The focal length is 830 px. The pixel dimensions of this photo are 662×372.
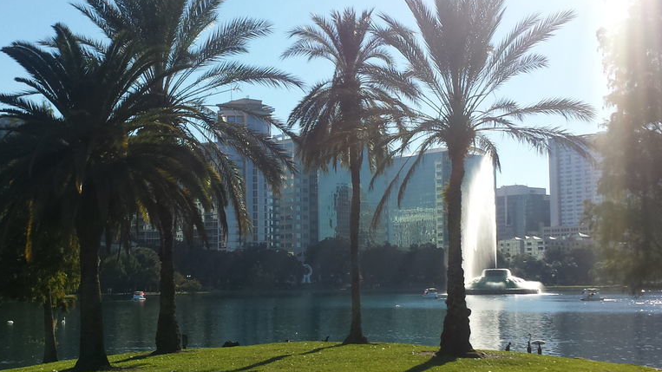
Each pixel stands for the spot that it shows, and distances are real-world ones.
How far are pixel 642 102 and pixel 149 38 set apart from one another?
15361 millimetres

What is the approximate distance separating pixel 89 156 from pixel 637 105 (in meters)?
14.3

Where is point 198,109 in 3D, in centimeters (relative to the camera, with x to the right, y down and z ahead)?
(-390, -224, 2401)

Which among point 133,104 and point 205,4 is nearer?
point 133,104

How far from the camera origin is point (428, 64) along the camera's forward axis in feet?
83.2

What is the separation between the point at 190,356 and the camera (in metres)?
25.4

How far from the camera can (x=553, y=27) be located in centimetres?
2480

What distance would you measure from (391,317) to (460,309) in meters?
52.6

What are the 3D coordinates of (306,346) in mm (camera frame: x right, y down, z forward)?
(-854, 5504, 28457)

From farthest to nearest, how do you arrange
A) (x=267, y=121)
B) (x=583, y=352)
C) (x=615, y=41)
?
(x=583, y=352)
(x=267, y=121)
(x=615, y=41)

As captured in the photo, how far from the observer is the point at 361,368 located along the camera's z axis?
66.6 ft

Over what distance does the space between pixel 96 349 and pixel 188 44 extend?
11.1 meters

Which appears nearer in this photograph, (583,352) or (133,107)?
(133,107)

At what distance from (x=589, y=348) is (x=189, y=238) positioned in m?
28.7

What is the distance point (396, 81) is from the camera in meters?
25.3

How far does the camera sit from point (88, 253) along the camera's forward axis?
2320 cm

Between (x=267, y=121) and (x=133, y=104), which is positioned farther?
(x=267, y=121)

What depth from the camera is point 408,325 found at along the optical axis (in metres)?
64.4

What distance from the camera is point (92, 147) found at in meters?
21.6

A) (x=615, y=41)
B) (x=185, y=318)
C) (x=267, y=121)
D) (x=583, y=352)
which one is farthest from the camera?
(x=185, y=318)

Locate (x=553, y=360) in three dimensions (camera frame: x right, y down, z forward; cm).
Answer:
(624, 490, 2384)

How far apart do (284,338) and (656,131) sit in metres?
33.3

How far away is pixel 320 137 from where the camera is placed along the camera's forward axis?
28.1 m
